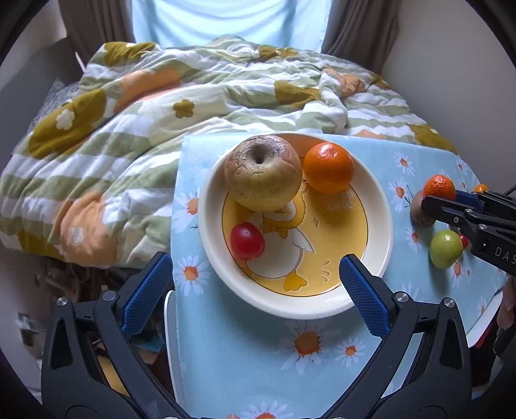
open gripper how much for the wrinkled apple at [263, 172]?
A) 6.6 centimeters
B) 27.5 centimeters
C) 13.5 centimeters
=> A
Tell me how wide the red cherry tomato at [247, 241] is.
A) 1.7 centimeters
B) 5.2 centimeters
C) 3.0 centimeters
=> C
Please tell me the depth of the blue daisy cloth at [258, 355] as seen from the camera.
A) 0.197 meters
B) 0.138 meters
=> B
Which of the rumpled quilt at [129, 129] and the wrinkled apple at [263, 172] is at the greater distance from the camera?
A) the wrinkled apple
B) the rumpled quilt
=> B
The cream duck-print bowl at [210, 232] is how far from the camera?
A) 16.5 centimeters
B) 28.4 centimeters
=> A
